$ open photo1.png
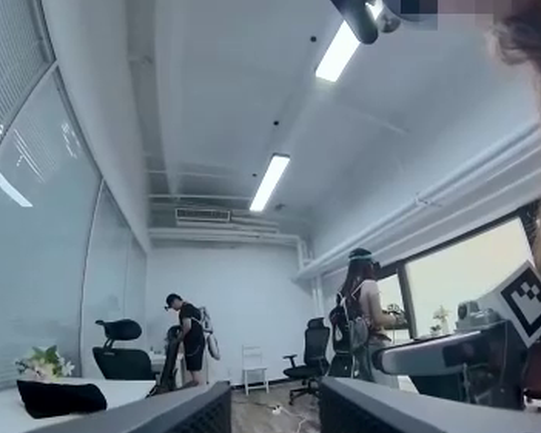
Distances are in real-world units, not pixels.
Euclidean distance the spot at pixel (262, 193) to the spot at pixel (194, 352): 7.5 feet
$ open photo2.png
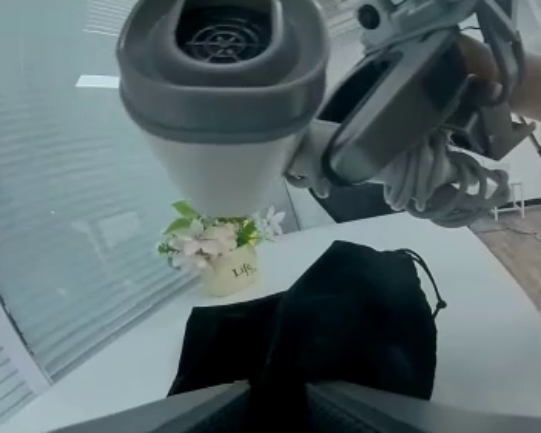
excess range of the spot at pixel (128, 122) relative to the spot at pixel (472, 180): 1.3 feet
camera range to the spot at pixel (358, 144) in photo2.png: 0.4 feet
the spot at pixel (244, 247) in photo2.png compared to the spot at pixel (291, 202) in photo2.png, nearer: the spot at pixel (244, 247) in photo2.png
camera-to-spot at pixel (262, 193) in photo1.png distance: 10.6 feet
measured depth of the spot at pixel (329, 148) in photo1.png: 10.5 feet
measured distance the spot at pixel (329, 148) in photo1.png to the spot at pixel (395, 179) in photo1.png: 3.2 feet
